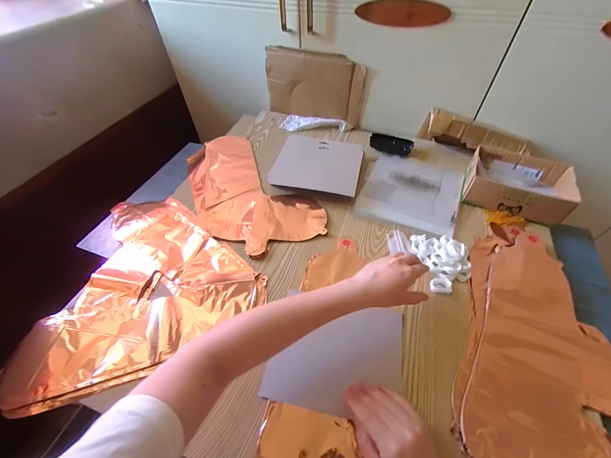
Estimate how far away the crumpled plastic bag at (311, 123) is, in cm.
79.2
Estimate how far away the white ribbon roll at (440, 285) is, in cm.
46.6
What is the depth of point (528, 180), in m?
0.547
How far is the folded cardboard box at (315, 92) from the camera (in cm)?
75.4
